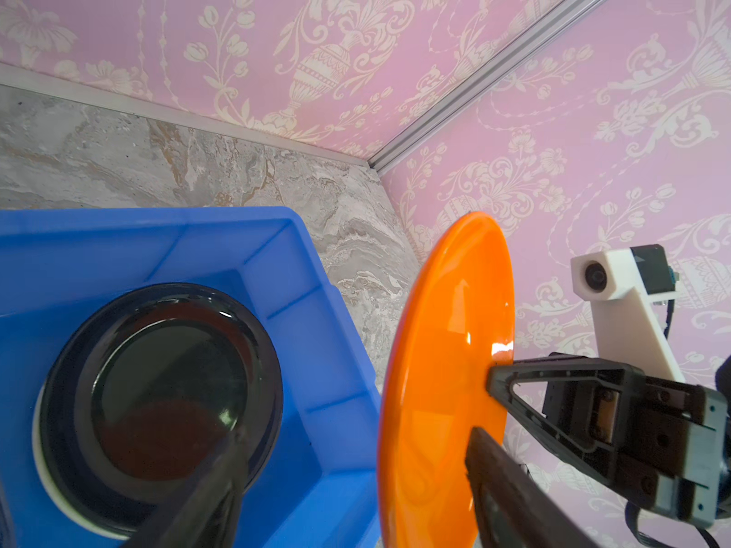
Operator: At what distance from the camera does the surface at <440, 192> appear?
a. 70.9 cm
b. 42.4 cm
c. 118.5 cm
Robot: a
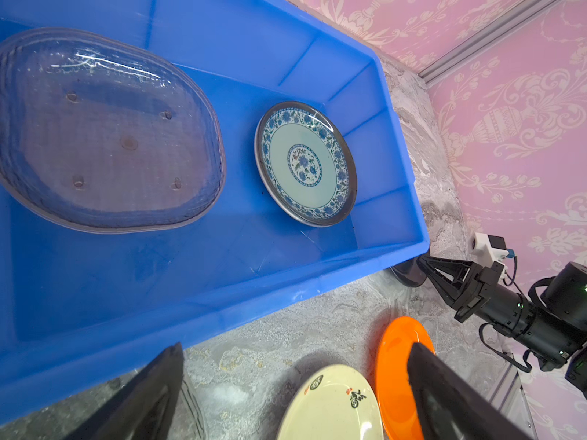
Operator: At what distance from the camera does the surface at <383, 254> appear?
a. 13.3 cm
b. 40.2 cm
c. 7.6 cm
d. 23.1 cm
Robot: d
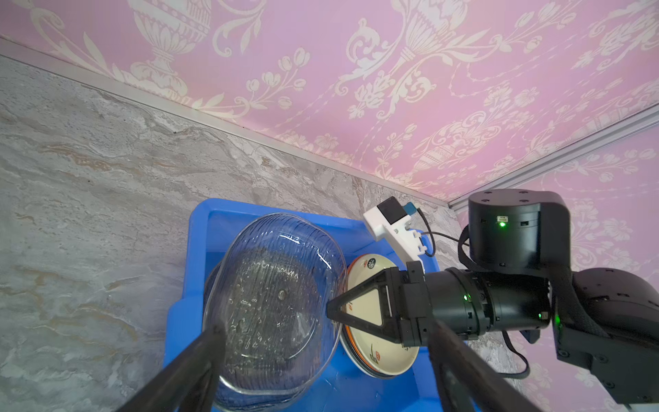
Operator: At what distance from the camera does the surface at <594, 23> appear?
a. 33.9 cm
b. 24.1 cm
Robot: a
